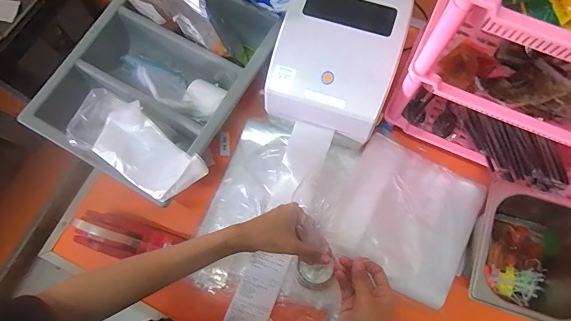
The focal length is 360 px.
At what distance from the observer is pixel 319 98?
1.728 ft

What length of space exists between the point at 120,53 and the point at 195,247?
0.431m

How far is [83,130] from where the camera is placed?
557mm

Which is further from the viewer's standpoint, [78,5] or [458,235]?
[78,5]

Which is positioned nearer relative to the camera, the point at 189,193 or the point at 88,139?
the point at 88,139

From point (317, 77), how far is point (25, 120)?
1.493 feet

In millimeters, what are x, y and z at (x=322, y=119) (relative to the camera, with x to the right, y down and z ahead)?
(56, -62, 553)

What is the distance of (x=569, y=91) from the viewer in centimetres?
46.1

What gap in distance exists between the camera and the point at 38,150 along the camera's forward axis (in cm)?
136.0

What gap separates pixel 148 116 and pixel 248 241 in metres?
0.280

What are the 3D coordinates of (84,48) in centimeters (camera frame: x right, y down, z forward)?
(-33.4, -18.6, 61.0)

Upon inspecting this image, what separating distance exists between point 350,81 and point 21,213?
4.776ft

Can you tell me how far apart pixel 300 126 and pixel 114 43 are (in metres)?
0.369

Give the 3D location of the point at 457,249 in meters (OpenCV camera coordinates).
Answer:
(0.267, 0.139, 0.560)

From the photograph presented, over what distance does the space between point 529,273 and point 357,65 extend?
1.368 ft

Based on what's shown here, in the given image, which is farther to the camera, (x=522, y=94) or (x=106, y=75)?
(x=106, y=75)

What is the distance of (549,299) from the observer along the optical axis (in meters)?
0.534

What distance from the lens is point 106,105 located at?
1.865 ft

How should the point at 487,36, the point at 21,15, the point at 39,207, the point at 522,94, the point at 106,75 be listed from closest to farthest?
1. the point at 522,94
2. the point at 487,36
3. the point at 106,75
4. the point at 21,15
5. the point at 39,207

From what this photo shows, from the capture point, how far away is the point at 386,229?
56.2cm

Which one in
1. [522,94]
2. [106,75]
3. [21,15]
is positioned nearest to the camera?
[522,94]

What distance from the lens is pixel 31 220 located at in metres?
1.417

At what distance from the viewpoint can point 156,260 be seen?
415 mm
